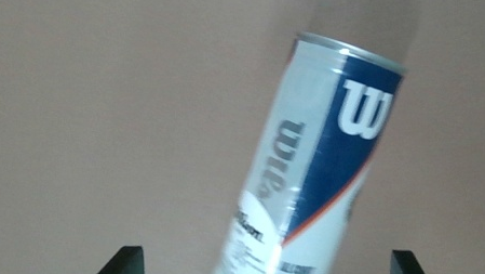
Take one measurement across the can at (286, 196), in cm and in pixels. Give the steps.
Actual size ≈ 6.9 cm
Opposite edges: (245, 181), (347, 219)
Apparent size = √((347 − 245)² + (219 − 181)²) = 109 px
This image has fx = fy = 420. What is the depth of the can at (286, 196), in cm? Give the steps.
Depth = focal length × actual size ÷ apparent size = 420 × 6.9 ÷ 109 = 26.6 cm
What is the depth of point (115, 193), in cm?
33.1
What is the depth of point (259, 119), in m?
0.320
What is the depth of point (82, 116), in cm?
32.5
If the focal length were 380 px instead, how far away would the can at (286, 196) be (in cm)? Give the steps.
Depth = focal length × actual size ÷ apparent size = 380 × 6.9 ÷ 109 = 24.1 cm
